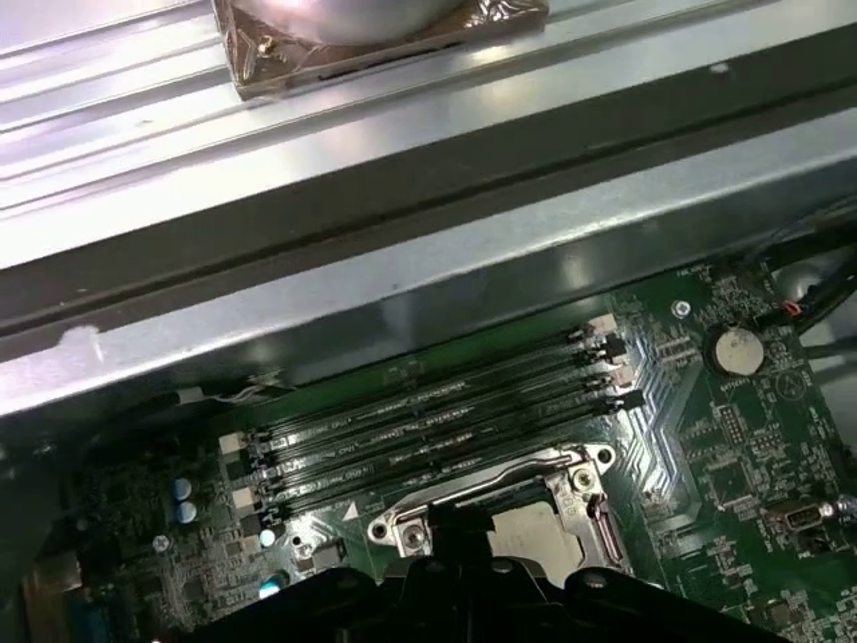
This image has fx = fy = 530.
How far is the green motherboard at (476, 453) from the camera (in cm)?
21.6
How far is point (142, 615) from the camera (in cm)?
20.4
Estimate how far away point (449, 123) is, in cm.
26.2
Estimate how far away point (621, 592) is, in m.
0.102
